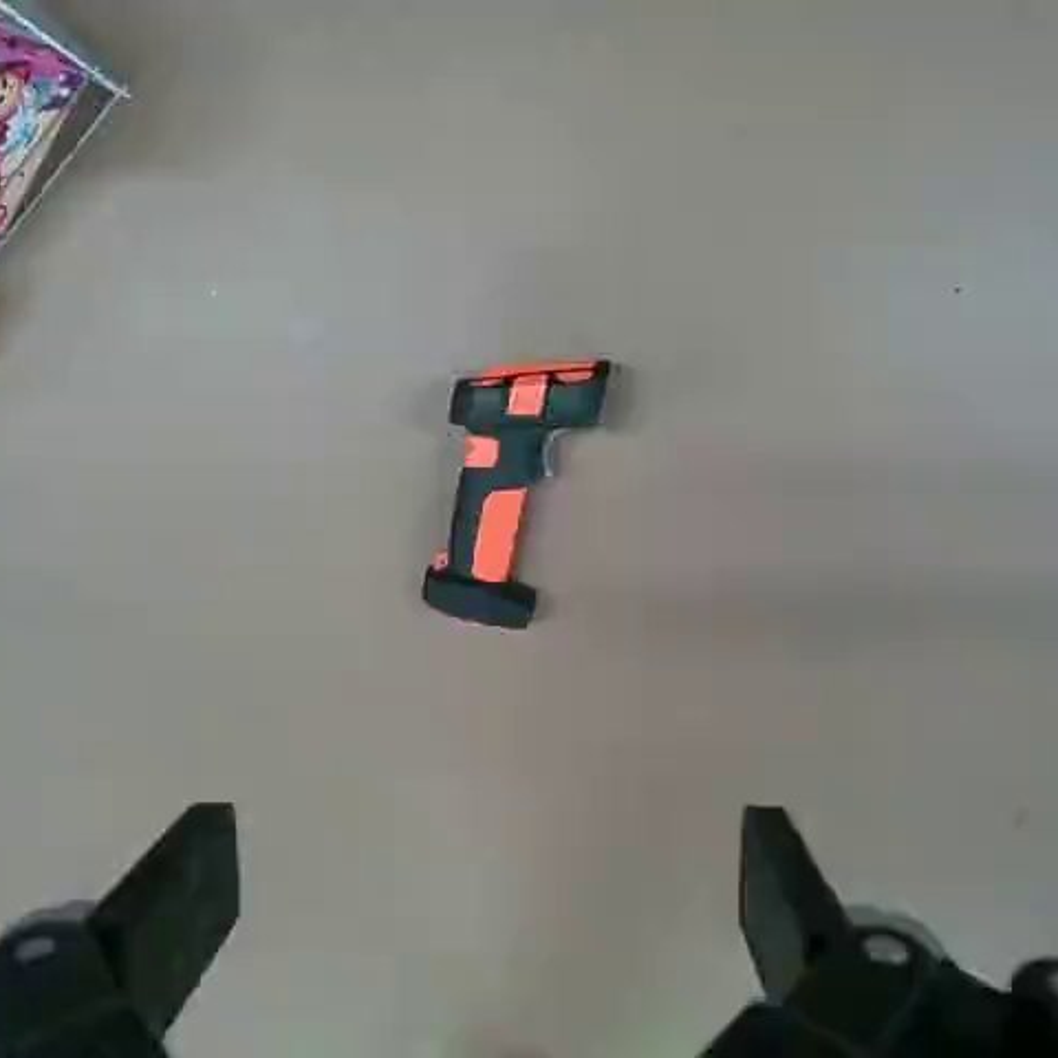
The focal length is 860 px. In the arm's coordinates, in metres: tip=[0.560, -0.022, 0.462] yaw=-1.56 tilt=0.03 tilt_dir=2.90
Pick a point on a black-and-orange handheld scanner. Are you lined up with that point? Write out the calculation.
Black-and-orange handheld scanner: at (508, 408)
Going straight down, the gripper lands at: (544, 509)
Offset right in the image ≈ -0.022 m
Offset up in the image ≈ 0.072 m
Image right, in the arm's axes = (cos(yaw), sin(yaw)) = (cos(-1.56), sin(-1.56)) = (0.011, -1.000)
Image up, in the arm's axes = (-sin(yaw), cos(yaw)) = (1.000, 0.011)
Move = offset right * image right + offset up * image up = -0.022 * (0.011, -1.000) + 0.072 * (1.000, 0.011) = (0.072, 0.023) m
Target = tip + move = (0.560, -0.022) + (0.072, 0.023) = (0.632, 0.001) m
Length of the move = sqrt(0.072^2 + 0.023^2) = 0.076 m
Lined up (within 0.02 m)? 0.076 >= 0.02, so no
